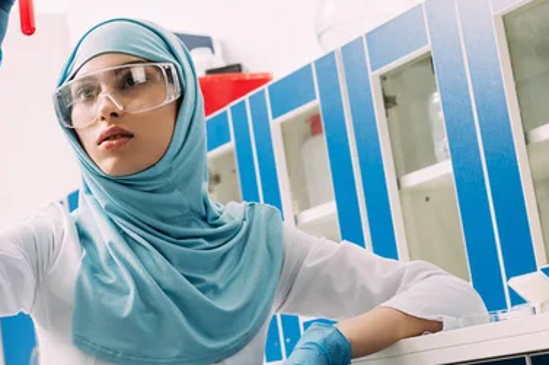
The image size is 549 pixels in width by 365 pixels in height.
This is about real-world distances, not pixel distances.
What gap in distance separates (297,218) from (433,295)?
913mm

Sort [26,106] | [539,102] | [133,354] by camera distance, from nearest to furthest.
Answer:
[133,354] → [539,102] → [26,106]

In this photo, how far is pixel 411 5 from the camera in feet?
7.37

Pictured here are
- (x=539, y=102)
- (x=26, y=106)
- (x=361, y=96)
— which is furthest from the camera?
(x=26, y=106)

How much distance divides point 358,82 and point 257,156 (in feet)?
1.33

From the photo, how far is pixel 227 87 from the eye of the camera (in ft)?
9.05

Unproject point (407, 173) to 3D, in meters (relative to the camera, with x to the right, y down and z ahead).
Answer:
(0.27, -0.02, 2.13)

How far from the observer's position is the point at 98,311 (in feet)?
4.69

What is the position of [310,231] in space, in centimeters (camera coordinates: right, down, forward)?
(8, 11, 242)

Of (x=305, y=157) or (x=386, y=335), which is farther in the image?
(x=305, y=157)

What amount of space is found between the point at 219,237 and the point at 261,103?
0.90 metres

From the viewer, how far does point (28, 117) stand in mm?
3820

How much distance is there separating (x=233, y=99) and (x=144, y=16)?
850 mm

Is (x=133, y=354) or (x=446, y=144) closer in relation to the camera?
(x=133, y=354)

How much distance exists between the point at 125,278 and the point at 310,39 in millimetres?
1394

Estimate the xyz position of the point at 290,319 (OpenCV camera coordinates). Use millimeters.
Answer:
(37, 315, 2429)

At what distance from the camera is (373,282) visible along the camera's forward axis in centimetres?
164

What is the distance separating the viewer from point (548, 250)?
1806 millimetres

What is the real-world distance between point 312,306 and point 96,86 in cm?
49

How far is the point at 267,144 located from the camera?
2455mm

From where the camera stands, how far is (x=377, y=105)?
2144mm

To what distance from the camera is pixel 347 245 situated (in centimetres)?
167

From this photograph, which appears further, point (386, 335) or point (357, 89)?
point (357, 89)
